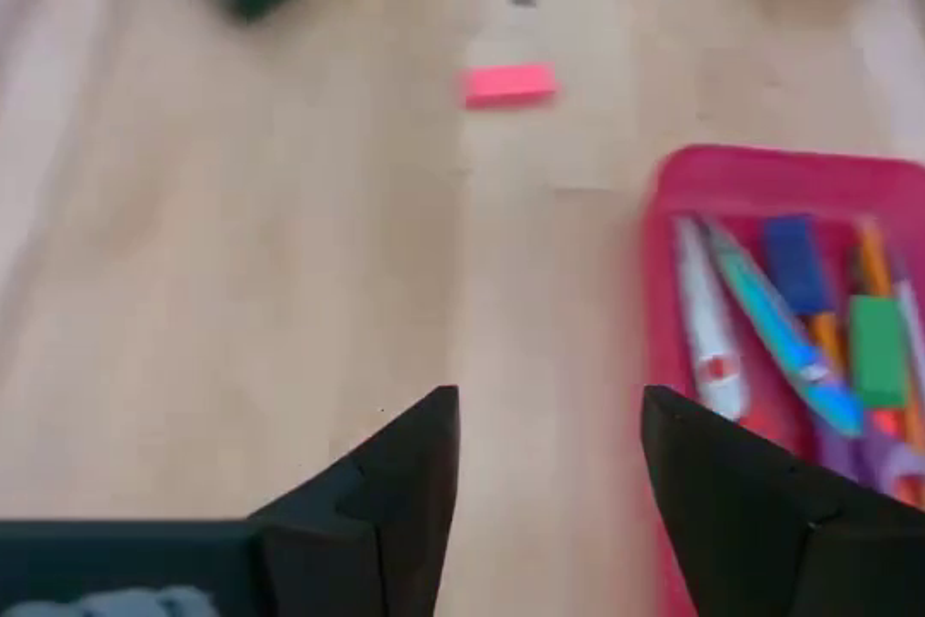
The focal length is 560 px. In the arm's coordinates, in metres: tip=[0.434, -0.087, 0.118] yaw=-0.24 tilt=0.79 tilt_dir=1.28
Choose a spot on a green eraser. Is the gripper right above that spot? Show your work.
Green eraser: pixel (879, 341)
Going straight down, the gripper lands at: (505, 487)
Offset right in the picture ≈ 0.160 m
Offset up in the picture ≈ 0.059 m
Picture right, in the arm's axes = (cos(yaw), sin(yaw)) = (cos(-0.24), sin(-0.24)) = (0.971, -0.238)
Picture up, in the arm's axes = (-sin(yaw), cos(yaw)) = (0.238, 0.971)
Move = offset right × picture right + offset up × picture up = 0.160 × (0.971, -0.238) + 0.059 × (0.238, 0.971) = (0.169, 0.019) m
New position = tip + move = (0.434, -0.087) + (0.169, 0.019) = (0.603, -0.068) m
Distance to move = √(0.169² + 0.019²) = 0.170 m
Lined up (within 0.02 m)? 0.170 ≥ 0.02, so no
